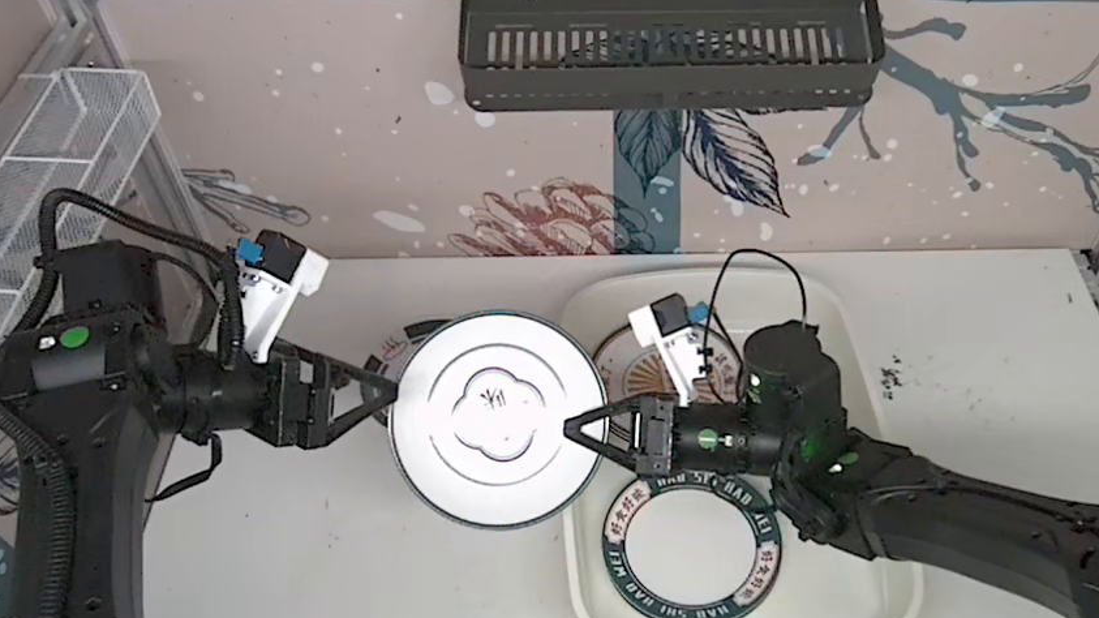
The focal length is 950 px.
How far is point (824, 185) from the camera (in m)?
1.204
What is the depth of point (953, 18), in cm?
102.7
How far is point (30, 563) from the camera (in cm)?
45.9
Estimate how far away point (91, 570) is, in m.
0.459
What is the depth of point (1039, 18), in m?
1.024
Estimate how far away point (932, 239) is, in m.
1.260
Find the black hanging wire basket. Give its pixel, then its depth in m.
(528, 46), 0.955 m
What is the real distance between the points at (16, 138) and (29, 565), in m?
0.541
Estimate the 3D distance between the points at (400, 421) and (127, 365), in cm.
25.7
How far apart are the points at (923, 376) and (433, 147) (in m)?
0.644
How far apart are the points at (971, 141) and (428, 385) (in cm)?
74.7
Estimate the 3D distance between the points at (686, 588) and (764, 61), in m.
0.583
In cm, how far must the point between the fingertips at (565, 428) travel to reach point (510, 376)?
6.4
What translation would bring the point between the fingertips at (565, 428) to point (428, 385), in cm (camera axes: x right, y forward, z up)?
-11.2, -1.9, 3.7
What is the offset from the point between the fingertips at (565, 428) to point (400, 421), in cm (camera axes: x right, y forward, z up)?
-13.1, -3.5, 0.8
